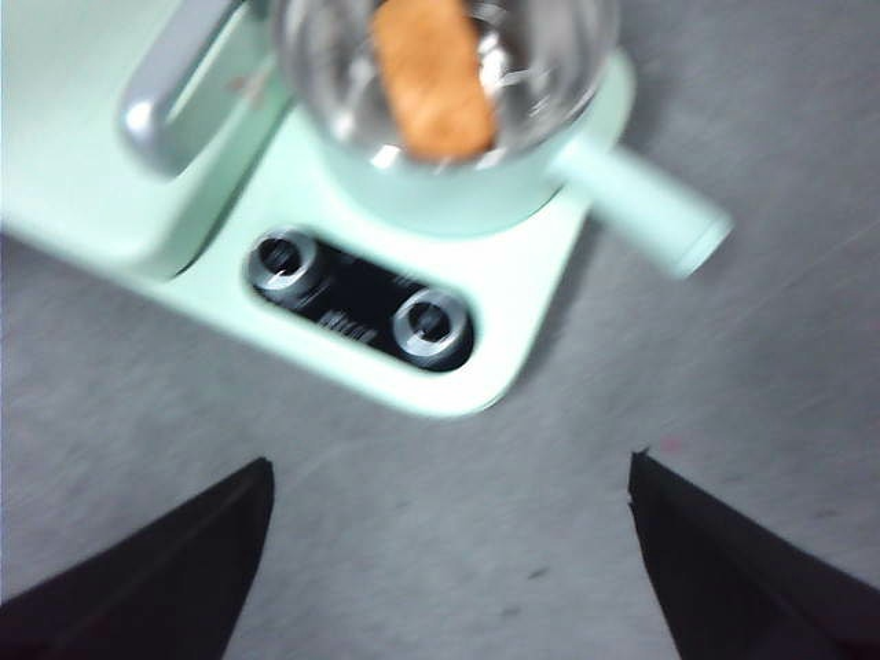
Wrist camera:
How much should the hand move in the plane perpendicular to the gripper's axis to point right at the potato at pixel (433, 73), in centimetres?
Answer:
0.8 centimetres left, then 7.8 centimetres up
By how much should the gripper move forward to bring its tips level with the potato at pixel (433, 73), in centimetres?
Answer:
19.8 centimetres
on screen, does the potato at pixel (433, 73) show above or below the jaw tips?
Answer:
above
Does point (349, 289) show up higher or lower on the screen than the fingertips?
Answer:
higher
